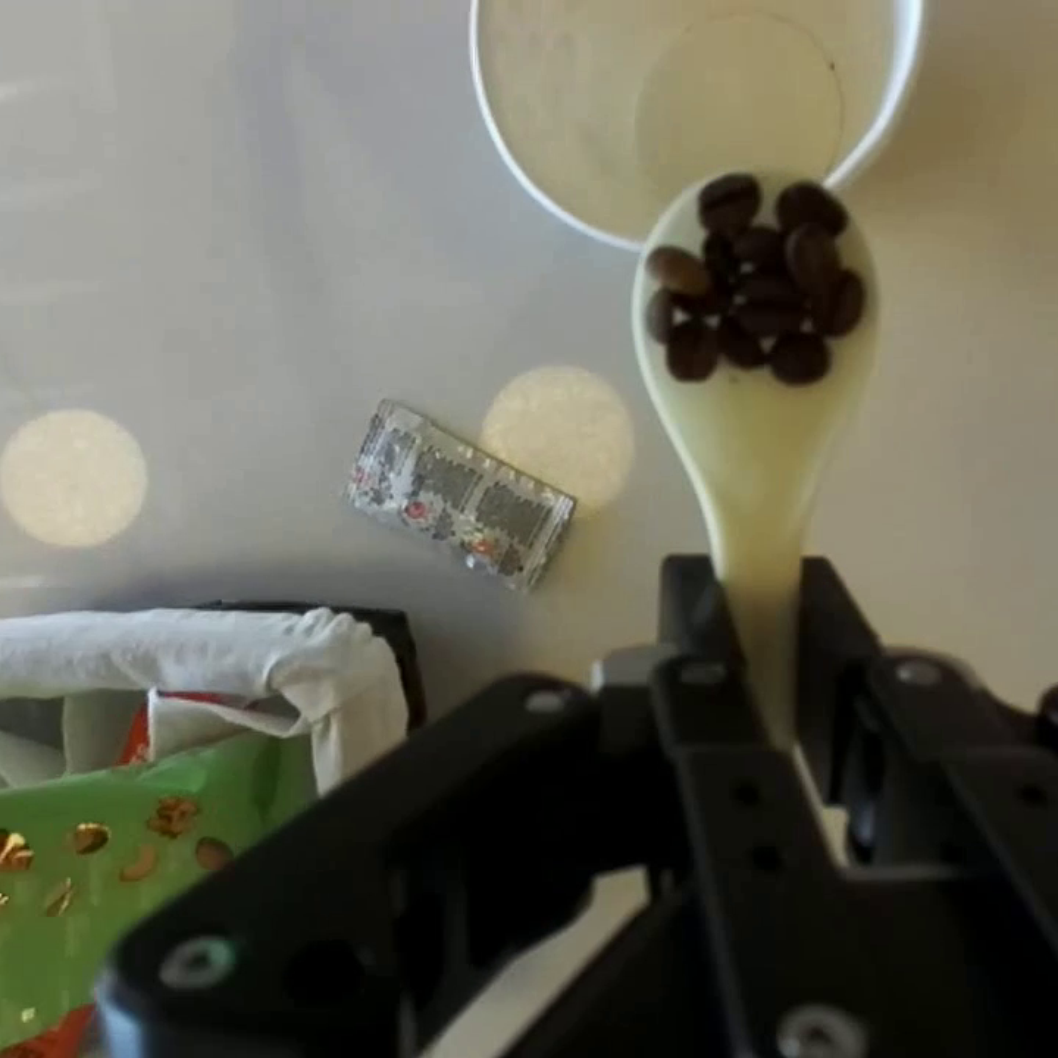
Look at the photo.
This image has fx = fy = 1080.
The small silver packet is approximately 35 mm in width.
The small silver packet @ (460, 494) lies at a distance from the paper cup @ (570, 109) of about 132 mm.
The longest visible dimension of the small silver packet is 75 mm.
